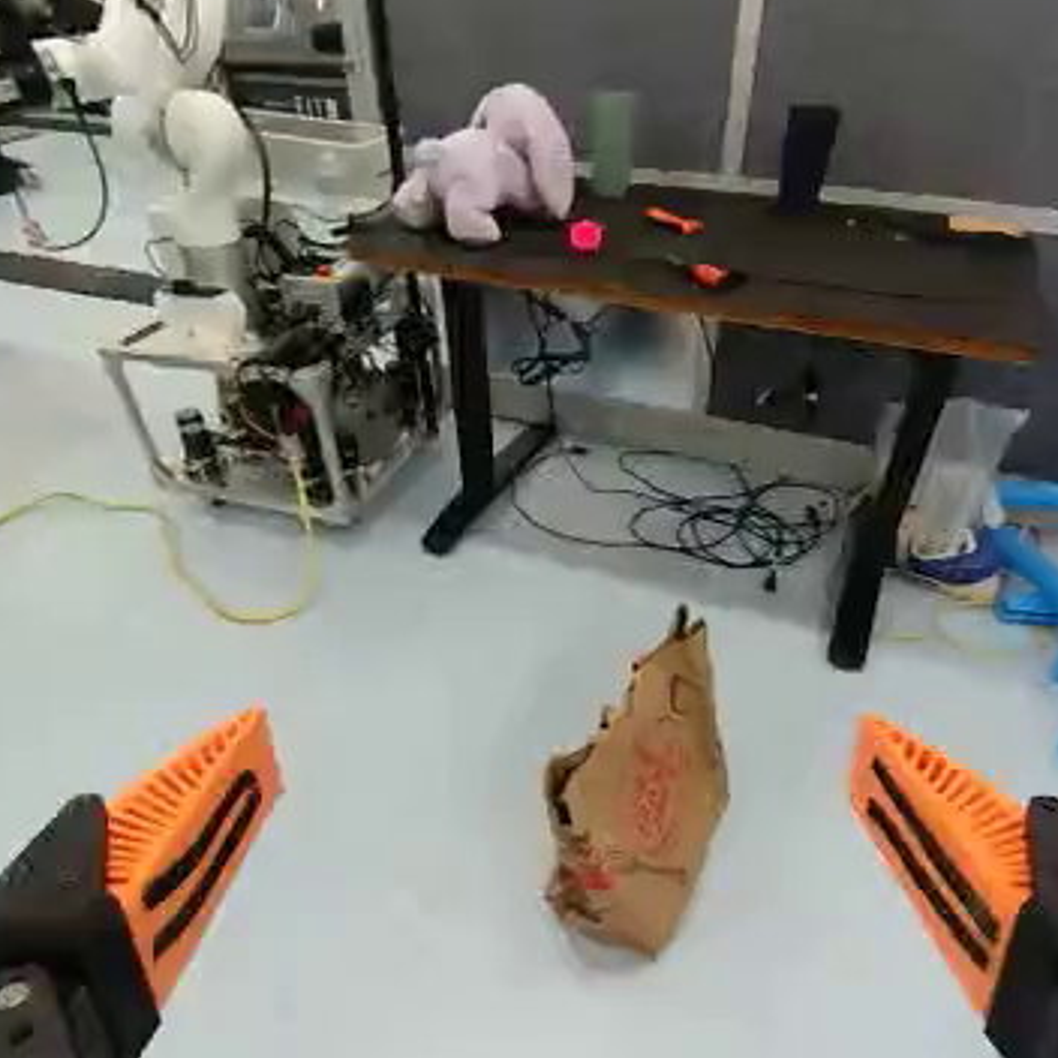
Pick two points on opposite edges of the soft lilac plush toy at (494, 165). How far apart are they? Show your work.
True size ≈ 28.6 cm
Endpoints: (395, 201), (565, 140)
Size in pixels = √((565 − 395)² + (201 − 140)²) = 181 px
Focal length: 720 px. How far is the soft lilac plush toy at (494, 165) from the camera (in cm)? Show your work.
Distance from the camera = focal length × true size / size in pixels = 720 × 28.6 / 181 = 113.8 cm
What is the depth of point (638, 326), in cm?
168.6
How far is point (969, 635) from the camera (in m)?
1.368
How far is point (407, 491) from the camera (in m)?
1.739
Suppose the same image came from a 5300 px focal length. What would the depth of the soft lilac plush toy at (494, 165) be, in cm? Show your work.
Distance from the camera = focal length × true size / size in pixels = 5300 × 28.6 / 181 = 837.5 cm
